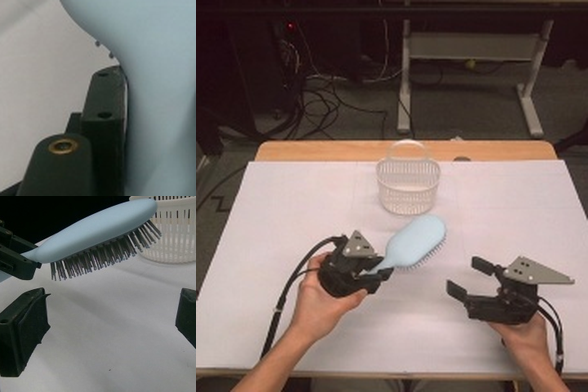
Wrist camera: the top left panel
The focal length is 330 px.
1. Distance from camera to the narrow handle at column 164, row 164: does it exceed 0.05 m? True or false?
true
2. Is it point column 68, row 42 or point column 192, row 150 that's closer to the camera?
point column 192, row 150
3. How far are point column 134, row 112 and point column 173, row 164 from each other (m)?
0.019 m
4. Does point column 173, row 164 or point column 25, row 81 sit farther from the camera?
point column 25, row 81
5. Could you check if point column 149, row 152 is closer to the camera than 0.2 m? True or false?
true
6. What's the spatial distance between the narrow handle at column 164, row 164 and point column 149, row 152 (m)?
0.006 m
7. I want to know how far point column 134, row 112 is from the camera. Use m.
0.095 m
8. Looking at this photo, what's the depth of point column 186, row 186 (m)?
0.085 m
